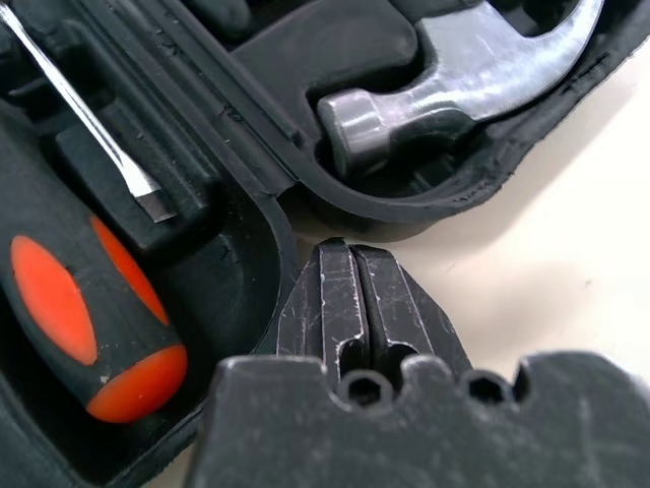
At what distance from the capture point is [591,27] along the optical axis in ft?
0.374

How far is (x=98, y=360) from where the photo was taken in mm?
87

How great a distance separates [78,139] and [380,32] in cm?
9.0

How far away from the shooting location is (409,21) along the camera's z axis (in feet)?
0.381

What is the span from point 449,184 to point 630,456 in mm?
69

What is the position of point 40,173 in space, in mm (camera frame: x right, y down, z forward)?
(-72, -17, 101)

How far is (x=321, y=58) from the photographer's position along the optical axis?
11.2cm

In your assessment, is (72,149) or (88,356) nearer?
(88,356)

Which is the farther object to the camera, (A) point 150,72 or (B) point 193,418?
(A) point 150,72

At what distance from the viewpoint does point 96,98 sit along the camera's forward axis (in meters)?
0.116

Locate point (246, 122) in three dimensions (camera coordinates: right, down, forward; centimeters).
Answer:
(-2.0, -3.1, 10.5)

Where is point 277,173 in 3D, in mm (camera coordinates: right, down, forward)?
(-10, -16, 95)

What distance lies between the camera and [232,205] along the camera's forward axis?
96 mm

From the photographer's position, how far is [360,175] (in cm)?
10.1

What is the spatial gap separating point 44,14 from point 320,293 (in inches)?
4.67

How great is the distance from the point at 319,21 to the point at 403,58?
0.088 ft

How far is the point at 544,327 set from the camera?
0.355 ft

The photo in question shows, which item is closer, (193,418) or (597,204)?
(193,418)

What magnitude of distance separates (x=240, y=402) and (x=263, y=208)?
5.4 centimetres

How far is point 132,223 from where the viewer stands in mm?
109

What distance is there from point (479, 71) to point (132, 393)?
121mm
